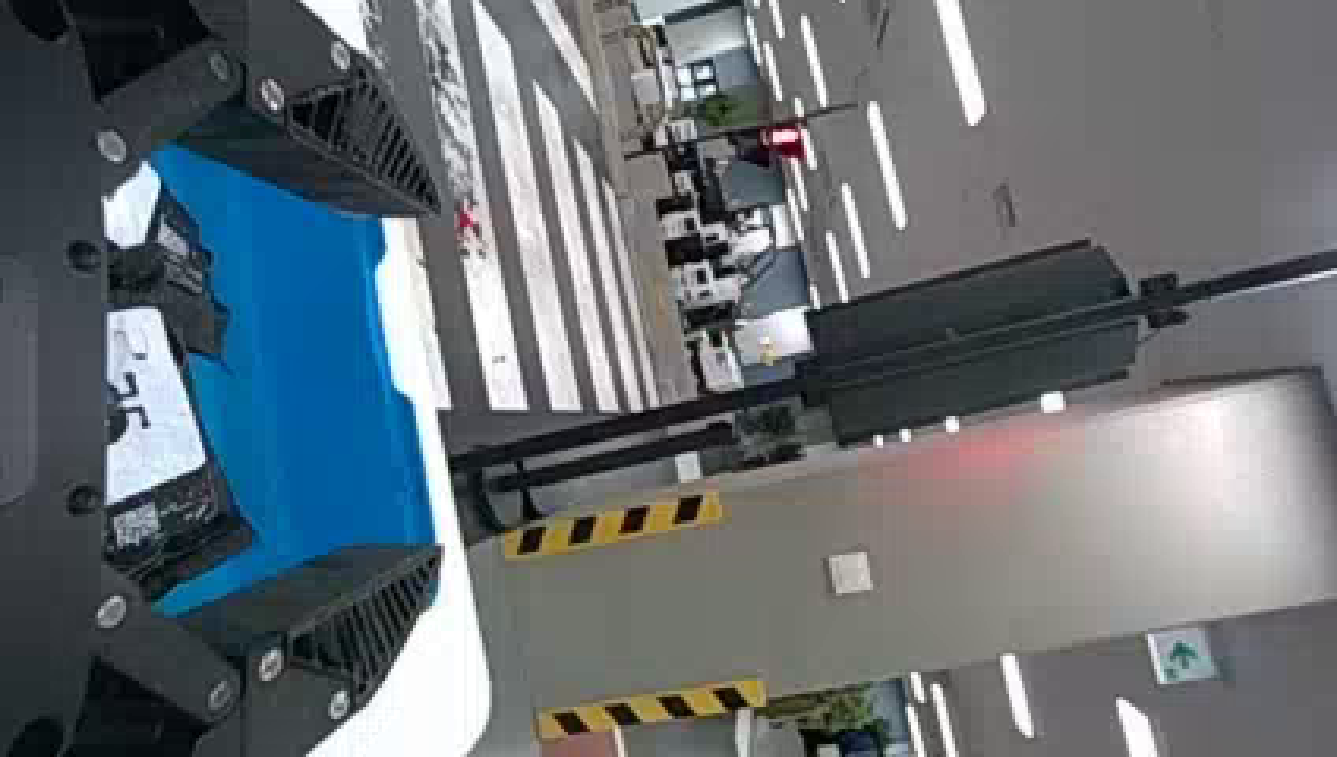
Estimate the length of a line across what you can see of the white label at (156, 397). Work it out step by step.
Actual span ≈ 6.6 cm
Edge pixels: (156, 310), (156, 484)
Span in the image = 484 − 310 = 174 px
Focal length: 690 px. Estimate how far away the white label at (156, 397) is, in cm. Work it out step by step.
Depth = focal length × actual span ÷ span in the image = 690 × 6.6 ÷ 174 = 26.2 cm
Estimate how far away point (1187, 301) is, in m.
1.463
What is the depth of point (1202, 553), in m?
2.107
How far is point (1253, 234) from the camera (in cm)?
226.6
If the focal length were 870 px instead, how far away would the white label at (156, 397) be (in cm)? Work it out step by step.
Depth = focal length × actual span ÷ span in the image = 870 × 6.6 ÷ 174 = 33.0 cm
